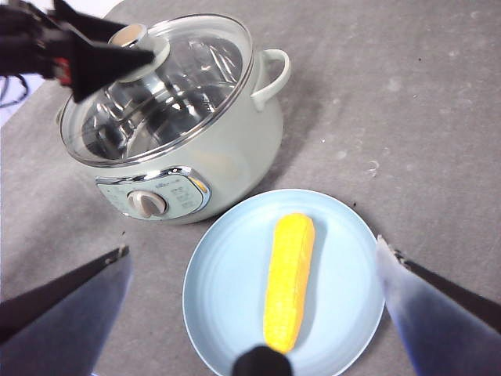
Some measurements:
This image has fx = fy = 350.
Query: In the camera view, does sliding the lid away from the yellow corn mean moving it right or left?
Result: left
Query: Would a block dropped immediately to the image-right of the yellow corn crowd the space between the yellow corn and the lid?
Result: no
